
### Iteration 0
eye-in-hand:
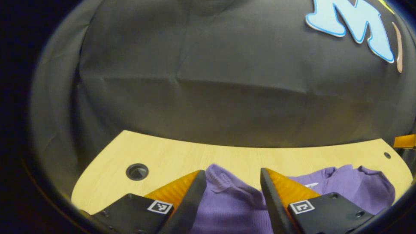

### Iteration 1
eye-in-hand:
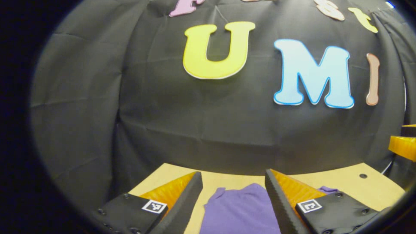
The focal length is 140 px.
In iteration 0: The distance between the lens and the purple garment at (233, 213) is 170 mm.
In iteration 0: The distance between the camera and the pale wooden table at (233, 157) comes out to 316 mm.
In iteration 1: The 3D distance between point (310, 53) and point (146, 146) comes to 1020 mm.
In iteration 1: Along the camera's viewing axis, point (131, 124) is 789 mm out.
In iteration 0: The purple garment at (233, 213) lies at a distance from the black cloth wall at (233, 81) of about 298 mm.
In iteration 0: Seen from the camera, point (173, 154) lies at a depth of 319 mm.
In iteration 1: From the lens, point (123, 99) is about 808 mm away.
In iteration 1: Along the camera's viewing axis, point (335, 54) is 328 mm out.
